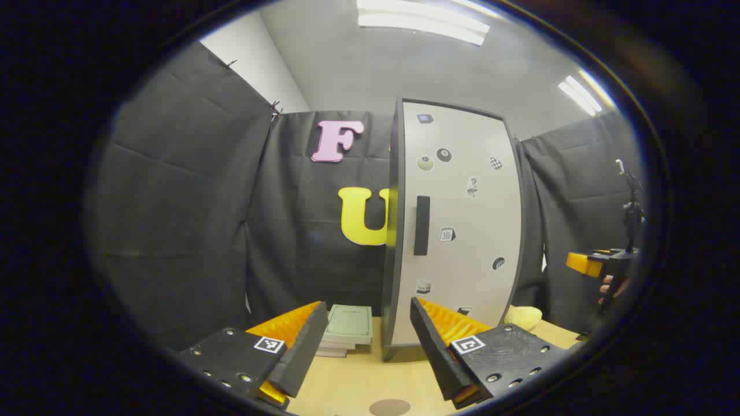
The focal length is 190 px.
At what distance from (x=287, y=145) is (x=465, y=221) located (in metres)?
1.068

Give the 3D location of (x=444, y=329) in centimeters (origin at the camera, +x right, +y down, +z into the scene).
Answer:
(4.8, 8.5, 8.6)

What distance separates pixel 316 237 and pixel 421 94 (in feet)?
8.676

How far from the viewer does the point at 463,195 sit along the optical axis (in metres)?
0.428

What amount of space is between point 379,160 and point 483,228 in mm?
744

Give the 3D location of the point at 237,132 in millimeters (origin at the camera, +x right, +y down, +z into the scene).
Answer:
(-738, -504, 757)

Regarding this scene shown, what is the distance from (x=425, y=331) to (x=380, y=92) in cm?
304.5

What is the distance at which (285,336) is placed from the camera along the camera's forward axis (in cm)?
7.9

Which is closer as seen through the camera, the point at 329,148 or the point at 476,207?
the point at 476,207

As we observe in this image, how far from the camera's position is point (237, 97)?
699 millimetres

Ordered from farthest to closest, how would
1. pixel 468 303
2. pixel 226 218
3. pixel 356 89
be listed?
pixel 356 89, pixel 226 218, pixel 468 303

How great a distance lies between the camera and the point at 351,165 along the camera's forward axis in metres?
0.999

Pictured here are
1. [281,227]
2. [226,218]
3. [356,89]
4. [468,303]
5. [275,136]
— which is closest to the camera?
[468,303]

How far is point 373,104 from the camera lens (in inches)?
99.35

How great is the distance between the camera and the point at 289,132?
1.029 metres

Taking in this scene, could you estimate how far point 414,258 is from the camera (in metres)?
0.417

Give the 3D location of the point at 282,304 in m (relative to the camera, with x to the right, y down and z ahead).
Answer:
(-0.462, 0.573, 0.790)

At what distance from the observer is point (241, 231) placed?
2.564ft

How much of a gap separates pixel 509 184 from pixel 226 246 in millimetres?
1147

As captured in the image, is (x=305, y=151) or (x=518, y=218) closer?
(x=518, y=218)

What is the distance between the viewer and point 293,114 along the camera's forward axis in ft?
3.552

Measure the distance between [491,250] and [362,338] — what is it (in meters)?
0.501

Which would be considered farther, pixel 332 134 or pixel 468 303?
pixel 332 134
